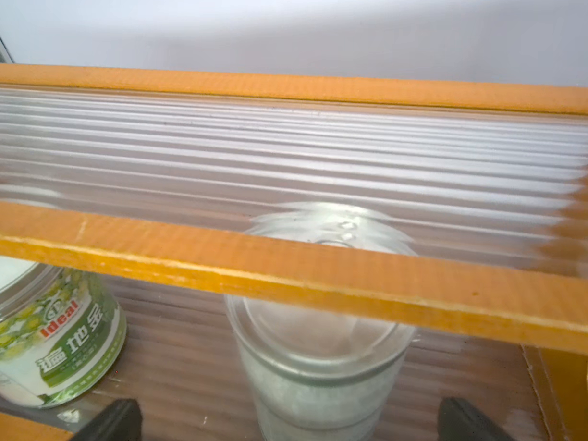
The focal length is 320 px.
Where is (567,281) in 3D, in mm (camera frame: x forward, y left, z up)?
(83, -67, -14)

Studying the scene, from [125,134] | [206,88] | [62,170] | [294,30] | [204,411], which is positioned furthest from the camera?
[294,30]

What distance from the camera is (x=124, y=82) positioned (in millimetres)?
187

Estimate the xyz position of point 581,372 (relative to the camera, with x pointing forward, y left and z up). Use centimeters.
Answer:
(19.5, -16.8, -8.3)

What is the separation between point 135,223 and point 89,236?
0.042 feet

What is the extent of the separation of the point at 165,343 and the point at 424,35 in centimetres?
35.1

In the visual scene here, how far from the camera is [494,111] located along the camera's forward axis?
0.165m

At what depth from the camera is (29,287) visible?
14.9 cm

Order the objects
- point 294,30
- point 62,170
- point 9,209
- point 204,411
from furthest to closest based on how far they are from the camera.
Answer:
point 294,30 → point 204,411 → point 62,170 → point 9,209

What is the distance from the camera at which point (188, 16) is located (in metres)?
0.385

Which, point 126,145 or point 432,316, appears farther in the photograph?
point 126,145

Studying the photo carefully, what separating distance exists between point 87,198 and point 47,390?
14.6 centimetres

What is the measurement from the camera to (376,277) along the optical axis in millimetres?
82

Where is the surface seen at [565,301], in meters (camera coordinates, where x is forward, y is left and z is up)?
(0.078, -0.063, -0.018)

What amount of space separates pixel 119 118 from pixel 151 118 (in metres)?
0.017

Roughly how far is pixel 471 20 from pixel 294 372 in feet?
1.108

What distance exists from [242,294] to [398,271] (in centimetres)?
4.1

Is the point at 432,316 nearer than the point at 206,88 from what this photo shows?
Yes

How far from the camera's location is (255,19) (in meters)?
0.365

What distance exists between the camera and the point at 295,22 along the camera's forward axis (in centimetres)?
35.6

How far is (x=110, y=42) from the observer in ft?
1.429

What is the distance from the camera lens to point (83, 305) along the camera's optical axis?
0.179m

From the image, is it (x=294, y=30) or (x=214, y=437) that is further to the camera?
(x=294, y=30)
